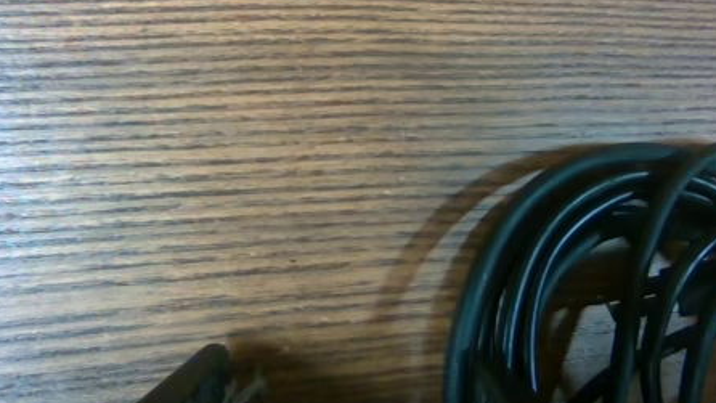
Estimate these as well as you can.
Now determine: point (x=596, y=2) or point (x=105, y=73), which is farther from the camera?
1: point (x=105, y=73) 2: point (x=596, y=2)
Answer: 2
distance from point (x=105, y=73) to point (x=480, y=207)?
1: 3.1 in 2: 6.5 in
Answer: 1
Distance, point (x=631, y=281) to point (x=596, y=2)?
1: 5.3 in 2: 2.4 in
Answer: 2
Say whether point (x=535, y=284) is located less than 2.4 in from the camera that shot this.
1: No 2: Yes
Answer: 1
